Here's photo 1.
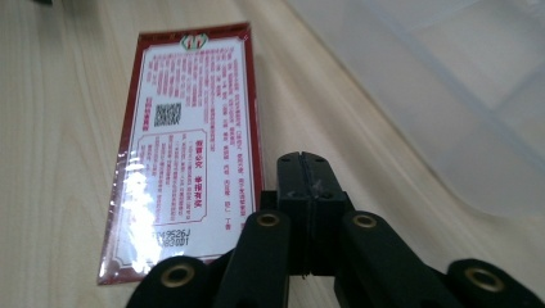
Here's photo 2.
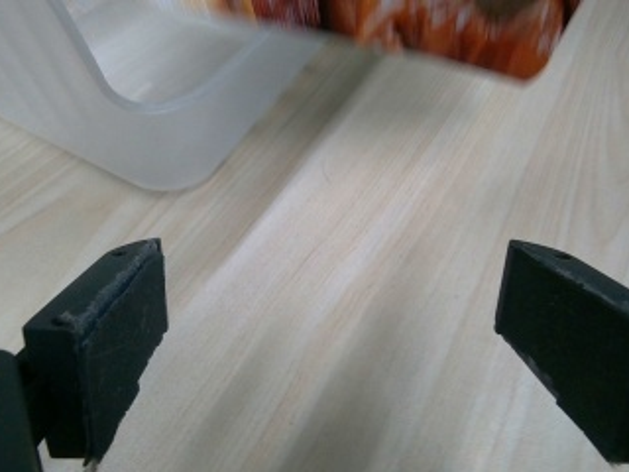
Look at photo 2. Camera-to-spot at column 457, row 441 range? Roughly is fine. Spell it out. Thirteen centimetres
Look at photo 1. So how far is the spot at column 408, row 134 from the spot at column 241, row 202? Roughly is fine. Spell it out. Eight centimetres
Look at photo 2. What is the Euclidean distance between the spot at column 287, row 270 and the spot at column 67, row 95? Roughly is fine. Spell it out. Nine centimetres
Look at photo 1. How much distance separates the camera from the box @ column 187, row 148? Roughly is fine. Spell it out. Eleven centimetres
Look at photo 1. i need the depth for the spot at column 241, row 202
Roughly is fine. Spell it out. Ten centimetres
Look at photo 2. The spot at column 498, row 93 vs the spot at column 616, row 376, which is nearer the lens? The spot at column 616, row 376
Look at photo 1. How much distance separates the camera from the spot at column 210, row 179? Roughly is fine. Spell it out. Eleven centimetres
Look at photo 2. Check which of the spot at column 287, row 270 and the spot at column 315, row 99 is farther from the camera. The spot at column 315, row 99
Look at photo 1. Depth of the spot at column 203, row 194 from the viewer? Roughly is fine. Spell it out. Ten centimetres
